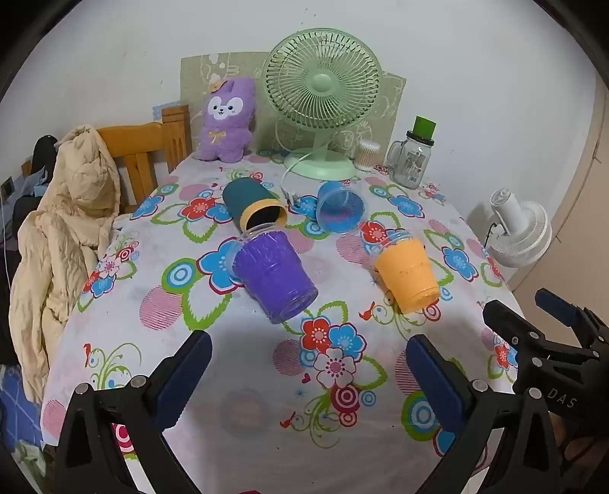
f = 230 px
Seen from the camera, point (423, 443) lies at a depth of 0.154 meters.
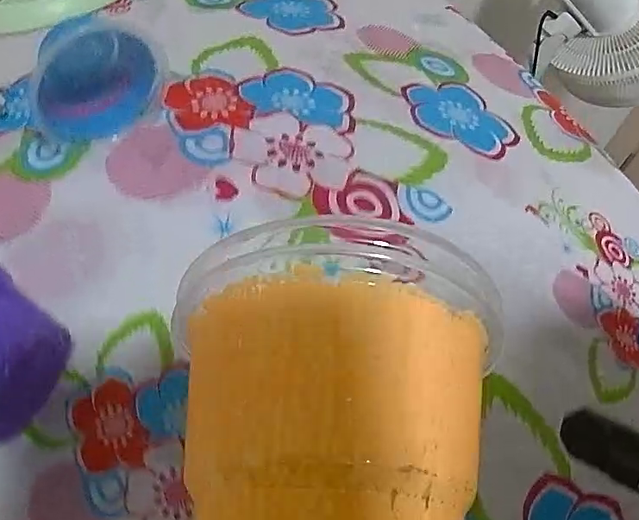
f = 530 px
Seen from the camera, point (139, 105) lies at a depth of 0.295 meters.
